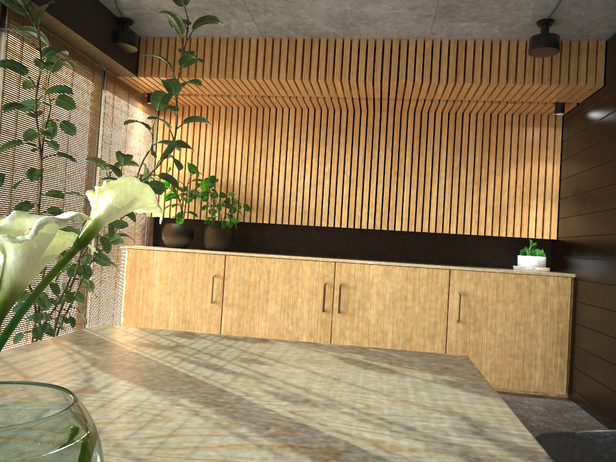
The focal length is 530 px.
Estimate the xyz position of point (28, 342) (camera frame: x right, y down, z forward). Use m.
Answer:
(-2.36, 0.94, 4.50)

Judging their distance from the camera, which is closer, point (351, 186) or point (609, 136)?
point (609, 136)

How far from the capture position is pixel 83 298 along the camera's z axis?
4573 millimetres

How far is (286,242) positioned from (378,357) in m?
4.46

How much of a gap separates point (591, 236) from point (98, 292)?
16.3ft

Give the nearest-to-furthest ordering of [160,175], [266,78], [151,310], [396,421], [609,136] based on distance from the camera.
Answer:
[396,421], [160,175], [609,136], [266,78], [151,310]

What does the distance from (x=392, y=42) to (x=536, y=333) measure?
10.9 ft

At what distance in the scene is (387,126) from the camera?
21.6ft

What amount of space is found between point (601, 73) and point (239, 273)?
13.6 ft

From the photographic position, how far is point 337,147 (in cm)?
647

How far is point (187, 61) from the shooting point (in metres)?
3.93

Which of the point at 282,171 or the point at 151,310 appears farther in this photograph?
the point at 282,171

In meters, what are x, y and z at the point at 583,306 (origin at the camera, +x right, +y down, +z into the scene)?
(2.69, 0.74, 5.22)

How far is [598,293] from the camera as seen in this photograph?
4881 mm

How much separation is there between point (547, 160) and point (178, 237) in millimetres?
4352

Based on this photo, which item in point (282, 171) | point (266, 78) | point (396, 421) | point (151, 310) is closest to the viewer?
point (396, 421)

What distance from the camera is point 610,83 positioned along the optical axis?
487 centimetres

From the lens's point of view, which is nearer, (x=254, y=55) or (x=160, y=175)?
(x=160, y=175)

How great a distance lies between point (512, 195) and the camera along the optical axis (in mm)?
6173

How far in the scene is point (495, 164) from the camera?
20.5 feet

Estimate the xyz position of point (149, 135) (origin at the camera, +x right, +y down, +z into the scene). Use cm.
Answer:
(-196, -118, 659)

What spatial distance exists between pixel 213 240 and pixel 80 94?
207 centimetres

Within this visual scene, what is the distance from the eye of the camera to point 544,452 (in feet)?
4.25
